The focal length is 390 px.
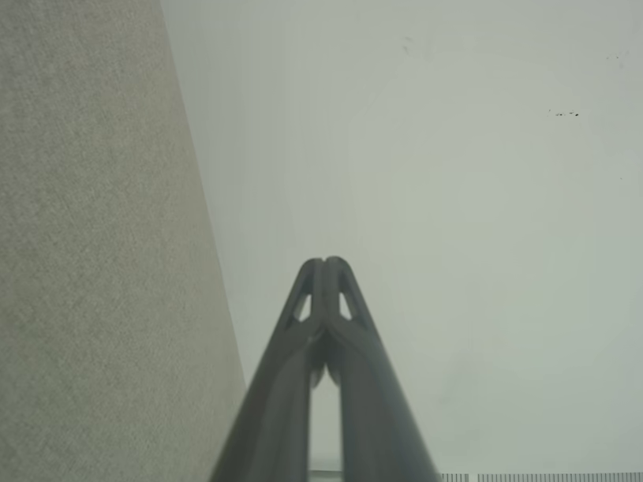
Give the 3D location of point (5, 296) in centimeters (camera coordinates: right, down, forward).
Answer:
(-12.9, 2.2, 15.8)

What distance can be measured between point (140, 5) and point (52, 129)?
0.421 feet

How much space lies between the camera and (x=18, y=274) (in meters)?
0.164

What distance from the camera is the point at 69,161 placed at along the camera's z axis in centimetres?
19.1

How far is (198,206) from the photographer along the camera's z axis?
0.357 metres

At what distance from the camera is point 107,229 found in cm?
22.2

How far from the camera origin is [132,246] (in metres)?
0.248

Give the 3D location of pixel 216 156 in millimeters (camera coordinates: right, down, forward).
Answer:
(-143, -116, 534)

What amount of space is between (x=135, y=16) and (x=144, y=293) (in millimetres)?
180

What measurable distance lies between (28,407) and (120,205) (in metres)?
0.114

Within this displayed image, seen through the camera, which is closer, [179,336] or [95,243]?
[95,243]

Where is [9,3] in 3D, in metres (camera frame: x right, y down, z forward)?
(-0.127, -0.097, 0.154)

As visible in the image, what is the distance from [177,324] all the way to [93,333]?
0.106 m

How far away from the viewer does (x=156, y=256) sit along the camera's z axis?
27.9cm

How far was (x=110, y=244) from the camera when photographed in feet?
0.737

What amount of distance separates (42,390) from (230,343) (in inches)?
11.31

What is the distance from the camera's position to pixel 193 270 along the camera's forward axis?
0.349 meters

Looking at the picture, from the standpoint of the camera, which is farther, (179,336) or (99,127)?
(179,336)

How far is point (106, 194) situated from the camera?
0.220 metres

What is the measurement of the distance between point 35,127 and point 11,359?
0.100 meters
